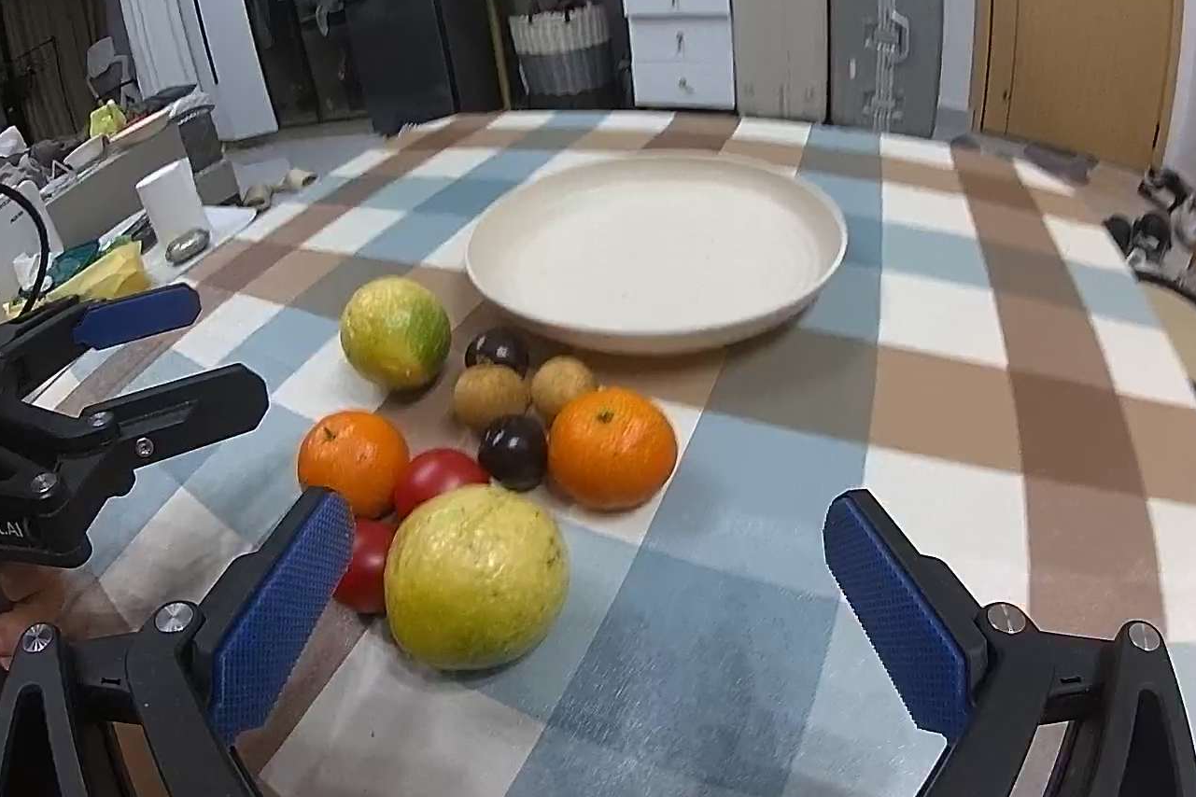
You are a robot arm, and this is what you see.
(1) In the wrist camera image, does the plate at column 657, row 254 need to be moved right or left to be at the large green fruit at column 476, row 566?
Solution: Left
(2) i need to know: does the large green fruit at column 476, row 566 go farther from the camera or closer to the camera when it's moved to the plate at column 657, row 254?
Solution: Farther
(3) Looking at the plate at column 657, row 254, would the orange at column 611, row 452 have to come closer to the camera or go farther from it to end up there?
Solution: Farther
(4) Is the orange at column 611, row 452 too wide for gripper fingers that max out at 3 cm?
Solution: Yes
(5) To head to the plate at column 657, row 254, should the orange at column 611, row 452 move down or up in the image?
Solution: Up
